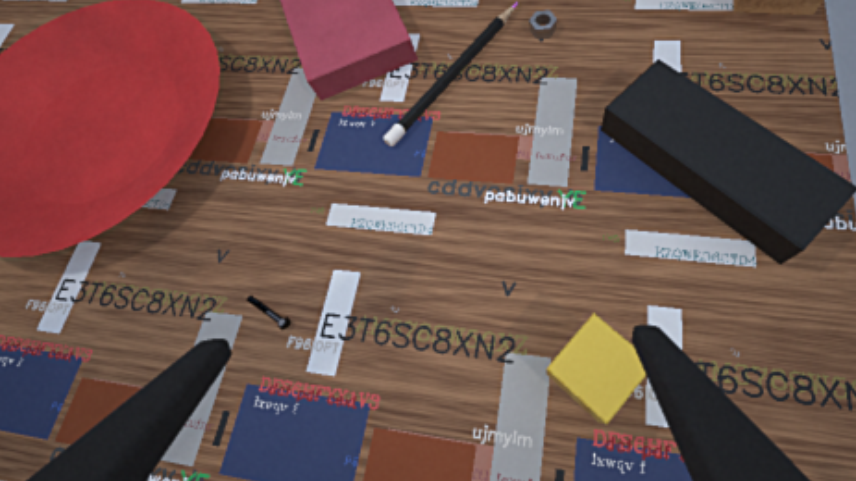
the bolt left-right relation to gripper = left
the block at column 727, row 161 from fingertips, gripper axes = 0.14 meters to the right, 0.00 meters up, 0.13 meters forward
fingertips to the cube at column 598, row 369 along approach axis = 0.06 meters
